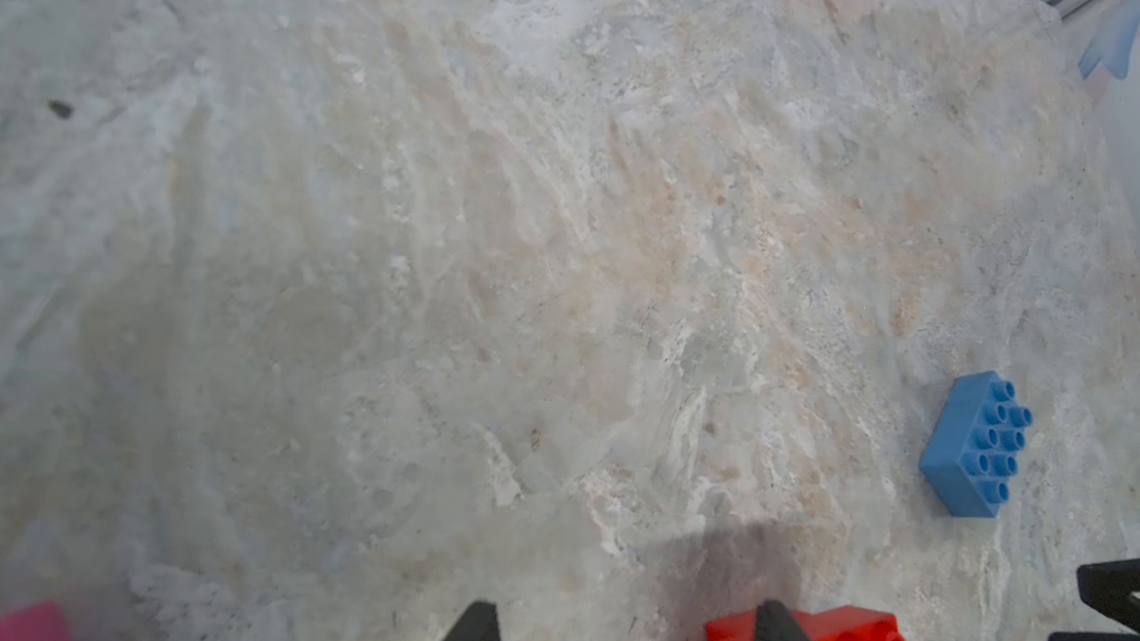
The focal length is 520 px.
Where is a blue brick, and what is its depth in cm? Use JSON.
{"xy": [968, 463], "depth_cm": 23.5}
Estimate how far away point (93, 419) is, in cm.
12.0
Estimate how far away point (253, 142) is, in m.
0.150
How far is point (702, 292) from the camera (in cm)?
21.4
